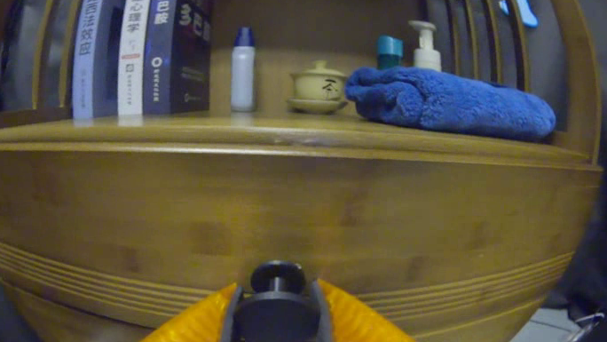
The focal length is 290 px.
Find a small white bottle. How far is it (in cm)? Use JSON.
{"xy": [243, 43], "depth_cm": 35.3}
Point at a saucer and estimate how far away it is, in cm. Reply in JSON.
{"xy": [306, 105], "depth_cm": 36.2}
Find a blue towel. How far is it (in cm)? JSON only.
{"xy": [417, 98], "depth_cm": 17.9}
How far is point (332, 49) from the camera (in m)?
0.442
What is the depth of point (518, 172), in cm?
12.5
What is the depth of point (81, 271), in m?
0.138
